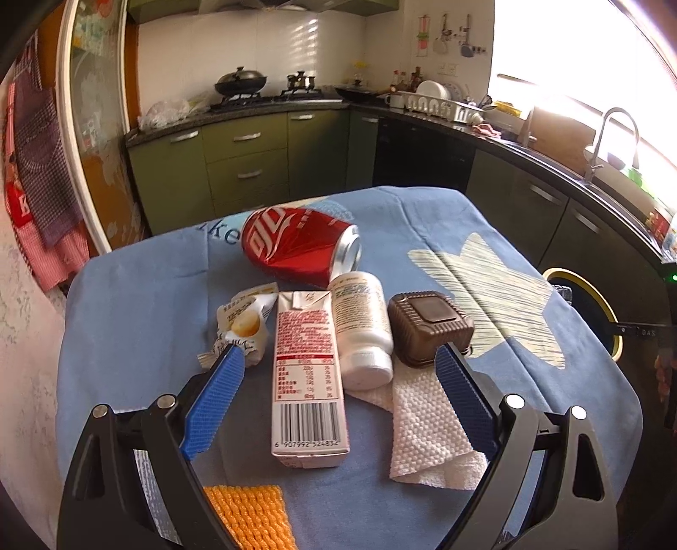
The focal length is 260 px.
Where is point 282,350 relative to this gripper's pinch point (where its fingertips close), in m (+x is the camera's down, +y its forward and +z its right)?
(0.006, 0.013, -0.030)

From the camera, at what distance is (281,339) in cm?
14.9

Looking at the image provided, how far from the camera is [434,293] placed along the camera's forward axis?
8.40 inches

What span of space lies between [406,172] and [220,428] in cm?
125.2

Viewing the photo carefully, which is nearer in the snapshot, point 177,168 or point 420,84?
point 177,168

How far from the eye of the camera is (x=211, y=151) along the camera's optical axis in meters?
1.109

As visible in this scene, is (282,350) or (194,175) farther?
(194,175)

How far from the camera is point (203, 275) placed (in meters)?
0.253

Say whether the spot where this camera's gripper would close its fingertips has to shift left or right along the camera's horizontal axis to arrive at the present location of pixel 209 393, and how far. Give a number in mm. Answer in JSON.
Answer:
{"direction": "left", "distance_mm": 43}

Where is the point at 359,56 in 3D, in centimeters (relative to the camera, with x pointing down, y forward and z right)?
(-177.6, 149.9, 18.8)

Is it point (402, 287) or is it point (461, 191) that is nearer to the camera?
point (402, 287)

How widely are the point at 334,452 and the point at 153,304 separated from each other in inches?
8.91

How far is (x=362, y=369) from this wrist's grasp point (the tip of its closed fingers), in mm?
33

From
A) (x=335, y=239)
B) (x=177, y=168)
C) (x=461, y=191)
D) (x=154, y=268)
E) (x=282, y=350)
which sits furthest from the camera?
(x=177, y=168)

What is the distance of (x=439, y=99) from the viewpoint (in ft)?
3.325

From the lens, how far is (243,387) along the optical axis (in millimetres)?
173

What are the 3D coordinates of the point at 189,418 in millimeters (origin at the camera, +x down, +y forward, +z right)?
(42, 61, -44)

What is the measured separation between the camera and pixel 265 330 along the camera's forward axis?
0.182m

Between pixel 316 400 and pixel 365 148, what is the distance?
4.815 ft

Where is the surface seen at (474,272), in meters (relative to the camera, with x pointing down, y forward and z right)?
(-0.008, 0.285, 0.169)

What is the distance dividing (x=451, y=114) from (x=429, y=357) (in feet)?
4.290

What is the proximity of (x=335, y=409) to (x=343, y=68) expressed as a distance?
7.261 ft

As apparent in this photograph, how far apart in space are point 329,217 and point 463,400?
197 mm

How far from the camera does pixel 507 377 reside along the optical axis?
0.595 feet

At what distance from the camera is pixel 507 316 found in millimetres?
233

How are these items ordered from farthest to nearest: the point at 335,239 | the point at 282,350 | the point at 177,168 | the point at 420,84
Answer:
the point at 420,84 > the point at 177,168 > the point at 335,239 > the point at 282,350

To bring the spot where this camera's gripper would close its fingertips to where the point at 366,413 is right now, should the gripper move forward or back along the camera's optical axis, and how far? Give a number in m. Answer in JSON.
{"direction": "forward", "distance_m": 0.036}
